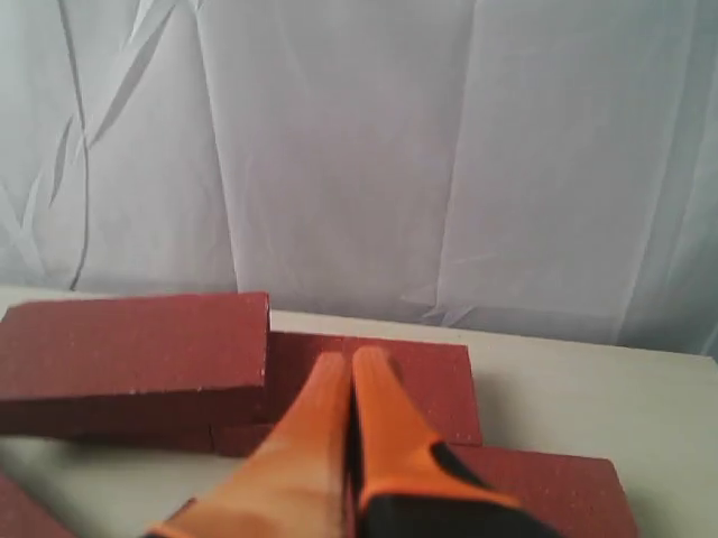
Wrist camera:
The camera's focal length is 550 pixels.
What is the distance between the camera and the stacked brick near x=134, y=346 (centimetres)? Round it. Around 48 centimetres.
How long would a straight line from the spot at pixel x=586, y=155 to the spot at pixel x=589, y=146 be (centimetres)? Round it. Roughly 1 centimetre.
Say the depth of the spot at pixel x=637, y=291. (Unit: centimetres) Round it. Depth: 61 centimetres.
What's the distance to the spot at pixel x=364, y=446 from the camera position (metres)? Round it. About 0.09 metres from the camera.
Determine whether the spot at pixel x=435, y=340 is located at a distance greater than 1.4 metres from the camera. No
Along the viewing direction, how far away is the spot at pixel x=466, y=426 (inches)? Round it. It's about 19 inches away.
